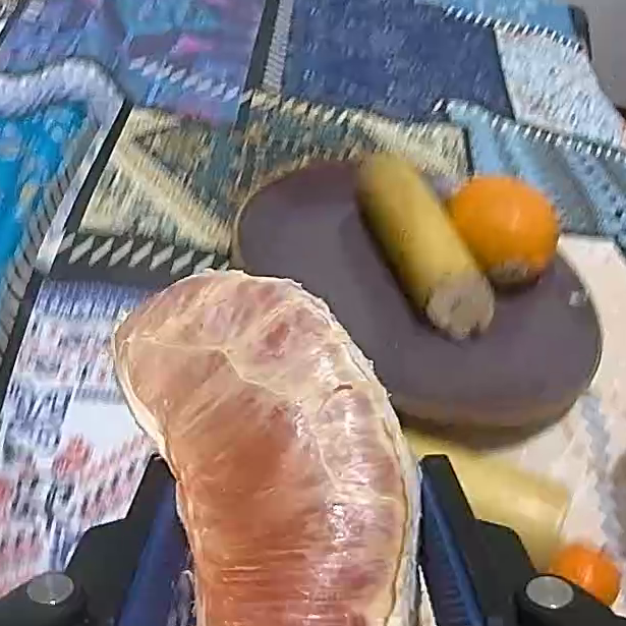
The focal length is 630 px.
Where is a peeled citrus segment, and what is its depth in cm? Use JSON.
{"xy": [271, 420], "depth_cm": 10.4}
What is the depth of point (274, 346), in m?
0.112
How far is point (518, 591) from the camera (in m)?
0.076
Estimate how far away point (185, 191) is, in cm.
33.3
